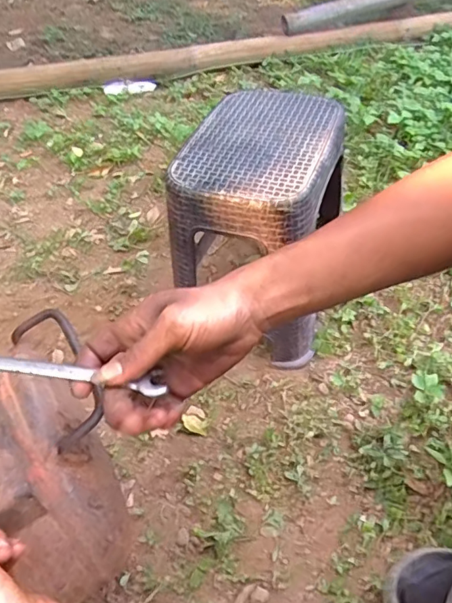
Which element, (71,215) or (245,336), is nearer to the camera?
(245,336)

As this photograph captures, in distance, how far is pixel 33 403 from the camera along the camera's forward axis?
410 millimetres

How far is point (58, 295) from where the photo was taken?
34.78 inches

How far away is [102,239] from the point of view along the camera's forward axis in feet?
3.177

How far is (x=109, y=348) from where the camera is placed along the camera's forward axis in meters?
0.361

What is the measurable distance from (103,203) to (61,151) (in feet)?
0.813

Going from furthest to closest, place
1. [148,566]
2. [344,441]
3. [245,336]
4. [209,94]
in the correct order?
[209,94] → [344,441] → [148,566] → [245,336]

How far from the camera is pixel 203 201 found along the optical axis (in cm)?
59.7

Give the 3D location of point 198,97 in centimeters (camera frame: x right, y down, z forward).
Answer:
(-7.6, -56.0, 133.5)

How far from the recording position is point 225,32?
1643 millimetres

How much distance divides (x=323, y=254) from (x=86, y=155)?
3.128 feet

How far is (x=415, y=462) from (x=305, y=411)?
0.515 feet

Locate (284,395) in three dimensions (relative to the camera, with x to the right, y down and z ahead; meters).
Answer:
(0.086, 0.136, 0.724)

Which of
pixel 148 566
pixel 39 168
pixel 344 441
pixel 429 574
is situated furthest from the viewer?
pixel 39 168

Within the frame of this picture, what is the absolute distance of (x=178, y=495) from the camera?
0.646 metres

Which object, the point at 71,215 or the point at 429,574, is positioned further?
the point at 71,215

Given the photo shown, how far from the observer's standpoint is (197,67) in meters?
1.418

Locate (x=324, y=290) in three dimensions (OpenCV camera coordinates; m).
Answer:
(0.073, -0.008, 0.360)

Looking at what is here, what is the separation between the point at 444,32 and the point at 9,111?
1.182 meters

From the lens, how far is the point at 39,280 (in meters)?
0.901

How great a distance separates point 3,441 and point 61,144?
0.968 m

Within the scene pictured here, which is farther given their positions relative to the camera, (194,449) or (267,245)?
(194,449)

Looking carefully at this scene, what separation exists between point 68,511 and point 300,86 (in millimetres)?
1199
